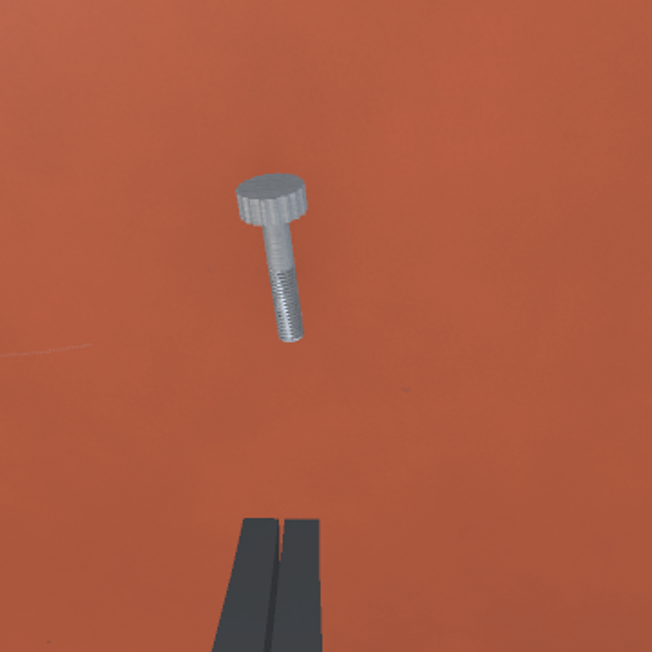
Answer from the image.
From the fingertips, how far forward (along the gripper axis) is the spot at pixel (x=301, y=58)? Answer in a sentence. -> Ignoring sideways offset, the spot at pixel (x=301, y=58) is ahead of the fingertips along the gripper's axis by 86 millimetres.
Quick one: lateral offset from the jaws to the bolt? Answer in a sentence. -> The side-to-side move that centers the gripper on the bolt is 6 millimetres left.
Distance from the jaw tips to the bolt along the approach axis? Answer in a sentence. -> To be level with the bolt, the gripper must still advance 74 millimetres.
